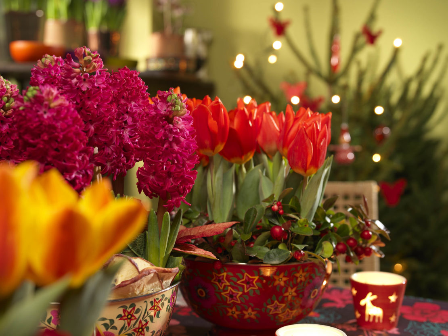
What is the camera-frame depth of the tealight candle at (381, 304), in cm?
62.1
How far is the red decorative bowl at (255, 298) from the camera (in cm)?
52.4
